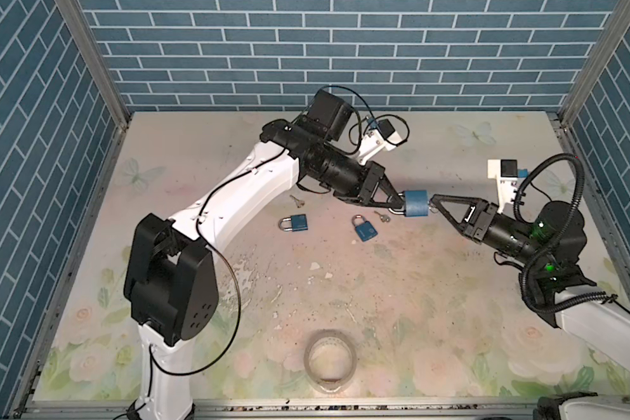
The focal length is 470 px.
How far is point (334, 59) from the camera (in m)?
1.137
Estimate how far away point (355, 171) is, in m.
0.735
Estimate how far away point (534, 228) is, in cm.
67.8
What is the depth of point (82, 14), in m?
1.032
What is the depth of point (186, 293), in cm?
49.1
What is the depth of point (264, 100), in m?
1.246
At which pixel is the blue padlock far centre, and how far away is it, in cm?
(366, 231), 100.1 cm
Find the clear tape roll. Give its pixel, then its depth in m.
(330, 357), 0.848 m
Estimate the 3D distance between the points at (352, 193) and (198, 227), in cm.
27.9
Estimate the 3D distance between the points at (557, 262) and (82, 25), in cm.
104.4
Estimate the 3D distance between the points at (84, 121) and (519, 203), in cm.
96.4
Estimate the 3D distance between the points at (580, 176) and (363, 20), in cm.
60.5
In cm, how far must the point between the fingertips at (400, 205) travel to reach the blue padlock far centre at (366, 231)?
23.3
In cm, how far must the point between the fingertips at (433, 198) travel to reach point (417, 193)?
2.9
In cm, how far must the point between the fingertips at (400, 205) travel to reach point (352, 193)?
10.5
